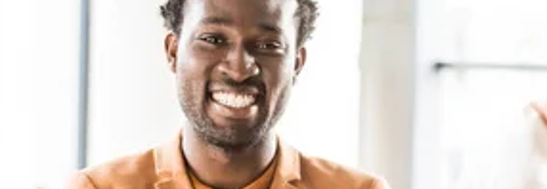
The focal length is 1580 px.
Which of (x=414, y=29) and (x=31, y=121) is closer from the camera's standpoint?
(x=414, y=29)

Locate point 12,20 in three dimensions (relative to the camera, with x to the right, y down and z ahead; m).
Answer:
(-0.68, -0.19, 4.15)

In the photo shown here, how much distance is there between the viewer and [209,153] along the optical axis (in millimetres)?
2324

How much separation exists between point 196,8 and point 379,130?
134 cm

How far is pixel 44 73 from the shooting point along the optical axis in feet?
13.8

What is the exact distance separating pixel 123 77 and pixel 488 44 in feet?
3.21

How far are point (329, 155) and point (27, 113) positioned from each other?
3.02 ft

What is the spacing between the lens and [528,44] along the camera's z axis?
3436 millimetres

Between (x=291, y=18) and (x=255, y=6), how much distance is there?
73mm

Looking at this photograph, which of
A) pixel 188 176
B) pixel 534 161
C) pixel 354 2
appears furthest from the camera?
pixel 354 2

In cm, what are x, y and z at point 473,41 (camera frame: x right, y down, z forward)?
(45, -12, 355)

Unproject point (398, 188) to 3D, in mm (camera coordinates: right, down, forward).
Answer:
(285, 214, 3590)

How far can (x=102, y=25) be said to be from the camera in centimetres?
406

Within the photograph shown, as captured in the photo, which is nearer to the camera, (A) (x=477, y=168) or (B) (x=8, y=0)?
(A) (x=477, y=168)

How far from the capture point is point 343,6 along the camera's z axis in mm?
3669

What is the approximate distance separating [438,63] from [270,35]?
133 cm

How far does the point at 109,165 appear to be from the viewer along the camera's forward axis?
239 centimetres

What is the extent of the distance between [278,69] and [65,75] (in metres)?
2.00

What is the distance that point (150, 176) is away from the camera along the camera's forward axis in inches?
93.0

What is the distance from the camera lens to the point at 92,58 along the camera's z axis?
4133 millimetres

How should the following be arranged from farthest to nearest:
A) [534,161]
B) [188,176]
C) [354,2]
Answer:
[354,2]
[534,161]
[188,176]

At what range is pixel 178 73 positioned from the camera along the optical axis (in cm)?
232

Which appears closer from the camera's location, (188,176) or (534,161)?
(188,176)
